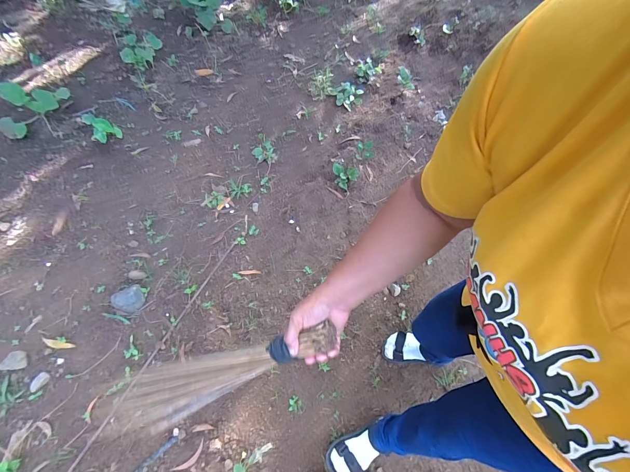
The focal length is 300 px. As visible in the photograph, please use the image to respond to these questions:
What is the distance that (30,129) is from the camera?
1636 millimetres

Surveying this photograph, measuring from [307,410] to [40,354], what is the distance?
1065 millimetres

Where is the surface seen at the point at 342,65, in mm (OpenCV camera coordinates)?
(199, -1221, 2139)

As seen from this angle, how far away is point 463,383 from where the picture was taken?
1.043 metres

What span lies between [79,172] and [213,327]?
112.7 centimetres

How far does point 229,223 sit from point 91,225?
2.081 feet

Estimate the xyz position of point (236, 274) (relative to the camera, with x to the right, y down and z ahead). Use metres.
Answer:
(-0.353, 0.173, 1.351)

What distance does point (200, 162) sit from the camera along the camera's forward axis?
5.554 ft

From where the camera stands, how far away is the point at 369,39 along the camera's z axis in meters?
2.346

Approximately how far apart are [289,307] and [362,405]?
439 millimetres

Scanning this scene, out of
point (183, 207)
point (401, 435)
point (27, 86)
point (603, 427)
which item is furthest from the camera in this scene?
point (27, 86)

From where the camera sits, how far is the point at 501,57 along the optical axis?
0.645ft

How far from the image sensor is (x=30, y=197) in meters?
1.478

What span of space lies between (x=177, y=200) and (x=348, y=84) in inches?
51.01

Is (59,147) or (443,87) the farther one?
(443,87)

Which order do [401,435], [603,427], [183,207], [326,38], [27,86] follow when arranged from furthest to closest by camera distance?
[326,38] > [27,86] > [183,207] > [401,435] > [603,427]

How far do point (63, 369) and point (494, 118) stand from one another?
62.33 inches

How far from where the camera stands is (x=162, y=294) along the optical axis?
1.328 metres

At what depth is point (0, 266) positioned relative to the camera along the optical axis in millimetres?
1289

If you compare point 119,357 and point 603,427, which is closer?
point 603,427

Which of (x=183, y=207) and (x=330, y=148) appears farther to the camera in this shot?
(x=330, y=148)

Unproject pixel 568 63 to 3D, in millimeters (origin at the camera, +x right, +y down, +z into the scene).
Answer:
(138, -94, 163)

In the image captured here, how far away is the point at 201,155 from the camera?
1.719 metres
